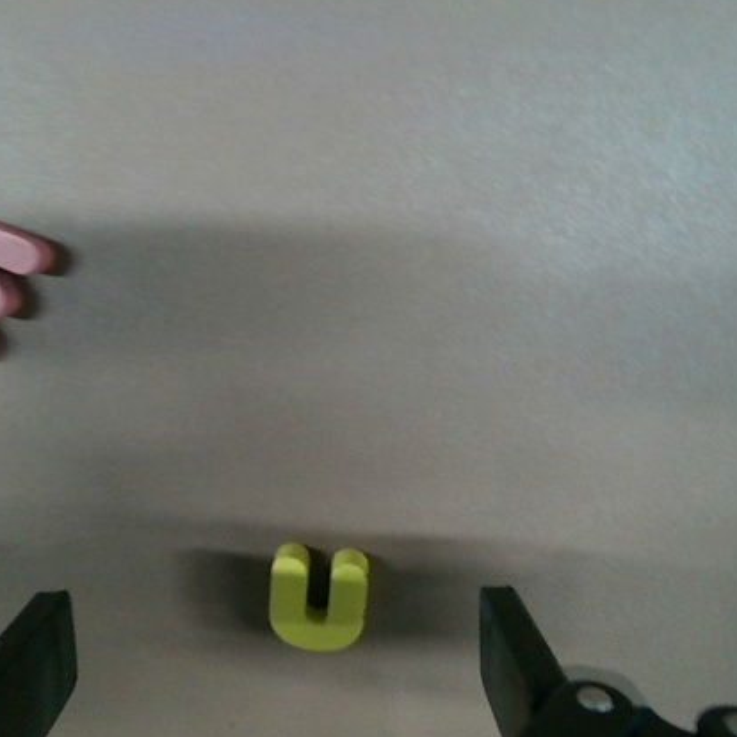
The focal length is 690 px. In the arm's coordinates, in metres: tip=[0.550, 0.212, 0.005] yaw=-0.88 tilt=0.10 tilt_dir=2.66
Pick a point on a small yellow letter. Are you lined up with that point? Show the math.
Small yellow letter: at (319, 631)
Where the gripper would land: (280, 594)
Error right in the picture ~ 0.009 m
Error up in the picture ~ -0.009 m
Picture right, in the arm's axes = (cos(yaw), sin(yaw)) = (cos(-0.88), sin(-0.88)) = (0.637, -0.771)
Picture up, in the arm's axes = (-sin(yaw), cos(yaw)) = (0.771, 0.637)
Move = error right * picture right + error up * picture up = 0.009 * (0.637, -0.771) + (-0.009) * (0.771, 0.637) = (-0.001, -0.013) m
Goal = tip + move = (0.550, 0.212) + (-0.001, -0.013) = (0.549, 0.199) m
Distance to move = sqrt((-0.001)**2 + (-0.013)**2) = 0.013 m
Lined up (within 0.02 m)? 0.013 < 0.02, so yes
